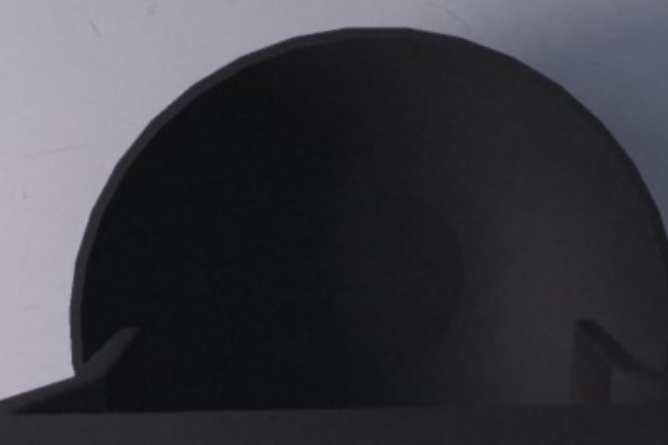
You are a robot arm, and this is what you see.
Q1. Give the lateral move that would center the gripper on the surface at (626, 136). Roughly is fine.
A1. 10 cm right

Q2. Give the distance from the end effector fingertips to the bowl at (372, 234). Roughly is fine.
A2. 8 cm

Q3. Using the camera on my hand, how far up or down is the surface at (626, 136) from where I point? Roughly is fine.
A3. 5 cm up

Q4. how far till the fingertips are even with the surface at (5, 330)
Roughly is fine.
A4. 8 cm

